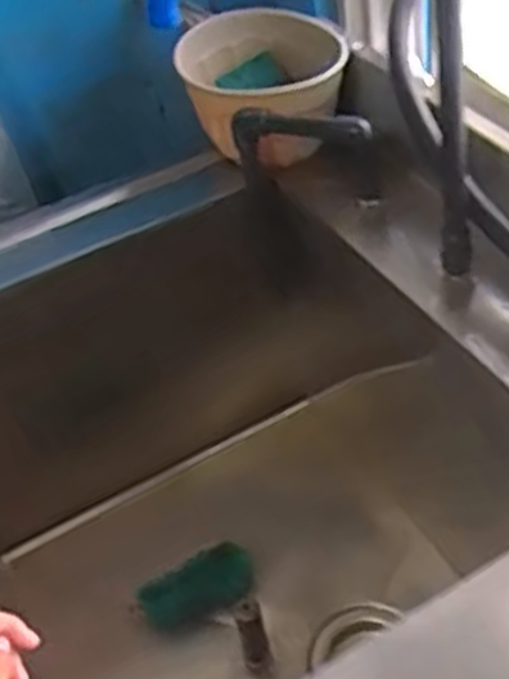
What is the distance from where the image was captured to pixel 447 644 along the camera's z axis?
61.1 centimetres

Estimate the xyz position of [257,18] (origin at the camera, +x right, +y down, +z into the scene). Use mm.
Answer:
(5, -343, 1033)

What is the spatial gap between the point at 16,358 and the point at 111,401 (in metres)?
0.146

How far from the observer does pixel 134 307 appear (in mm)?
1107

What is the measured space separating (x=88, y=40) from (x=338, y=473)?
1.911 feet

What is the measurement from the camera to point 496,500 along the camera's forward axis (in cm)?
114.8

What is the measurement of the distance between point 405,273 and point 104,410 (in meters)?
0.432

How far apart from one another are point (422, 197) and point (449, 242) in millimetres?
186

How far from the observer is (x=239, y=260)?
3.568 feet

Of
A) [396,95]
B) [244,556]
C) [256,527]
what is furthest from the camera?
[256,527]

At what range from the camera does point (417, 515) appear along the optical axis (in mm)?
1167

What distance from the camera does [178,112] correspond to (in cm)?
119.7

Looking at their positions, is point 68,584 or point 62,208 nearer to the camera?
point 62,208

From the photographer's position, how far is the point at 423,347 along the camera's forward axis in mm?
1221

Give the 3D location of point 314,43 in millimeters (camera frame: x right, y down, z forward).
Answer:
(66, -324, 1048)

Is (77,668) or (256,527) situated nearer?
(77,668)

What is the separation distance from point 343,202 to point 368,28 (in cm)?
22.3

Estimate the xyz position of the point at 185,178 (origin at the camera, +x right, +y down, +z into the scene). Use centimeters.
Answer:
(-7.1, -17.2, 103.6)

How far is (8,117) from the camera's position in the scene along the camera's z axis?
1.087m

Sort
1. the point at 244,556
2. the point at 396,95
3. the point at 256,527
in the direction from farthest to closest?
the point at 256,527, the point at 244,556, the point at 396,95

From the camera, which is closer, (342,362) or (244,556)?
(244,556)

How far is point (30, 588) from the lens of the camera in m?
1.119

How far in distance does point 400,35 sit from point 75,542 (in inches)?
26.32
